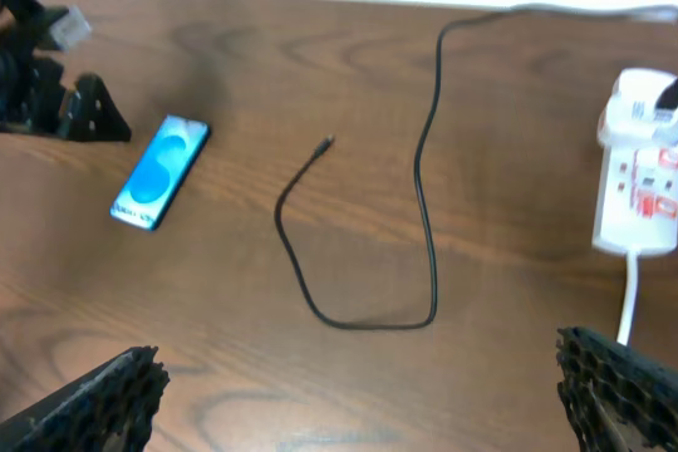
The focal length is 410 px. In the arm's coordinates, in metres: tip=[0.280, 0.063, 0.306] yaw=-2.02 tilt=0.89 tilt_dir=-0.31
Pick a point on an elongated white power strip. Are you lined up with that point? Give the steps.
Elongated white power strip: at (642, 131)
Where the gripper would land if it went straight down: (405, 409)
Error right in the picture: about 0.236 m
Error up in the picture: about 0.235 m
Picture right, in the arm's axes = (cos(yaw), sin(yaw)) = (cos(-2.02), sin(-2.02)) = (-0.434, -0.901)
Picture up, in the arm's axes = (-sin(yaw), cos(yaw)) = (0.901, -0.434)
Move = error right * picture right + error up * picture up = 0.236 * (-0.434, -0.901) + 0.235 * (0.901, -0.434) = (0.109, -0.315) m
Target = tip + move = (0.280, 0.063) + (0.109, -0.315) = (0.389, -0.252) m
Distance to move = sqrt(0.109^2 + (-0.315)^2) = 0.333 m
Lined up (within 0.02 m)? 0.333 >= 0.02, so no
